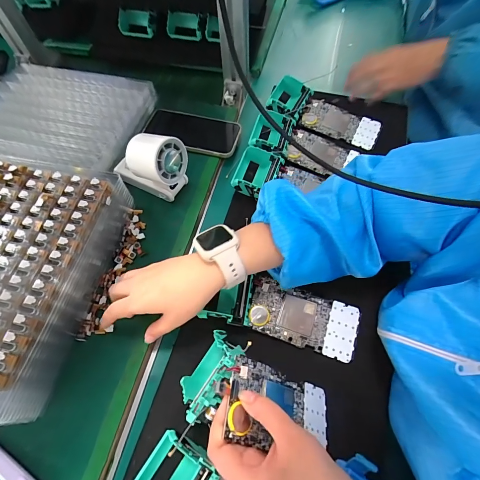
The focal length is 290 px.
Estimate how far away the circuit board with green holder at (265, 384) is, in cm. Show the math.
Opposite edges: (180, 380), (327, 440)
Real span ≈ 15.4 cm
Span in the image = √((327 − 180)² + (440 − 380)²) = 159 px
Distance from the camera = focal length × real span ÷ span in the image = 290 × 15.4 ÷ 159 = 28.1 cm
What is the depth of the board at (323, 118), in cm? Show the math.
Opposite edges: (272, 89), (376, 141)
Real span ≈ 19.2 cm
Span in the image = √((376 − 272)² + (141 − 89)²) = 116 px
Distance from the camera = focal length × real span ÷ span in the image = 290 × 19.2 ÷ 116 = 48.0 cm
